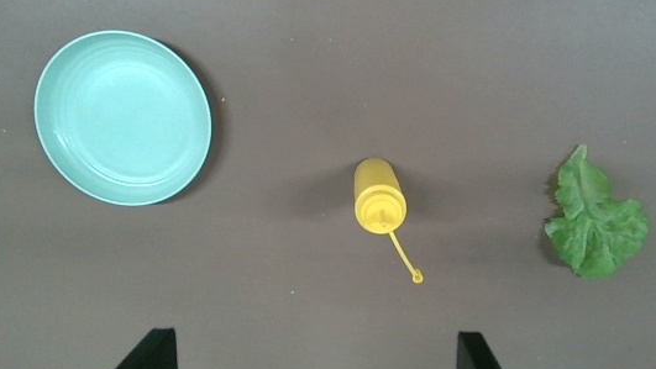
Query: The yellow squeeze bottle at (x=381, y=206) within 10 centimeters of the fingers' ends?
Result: No
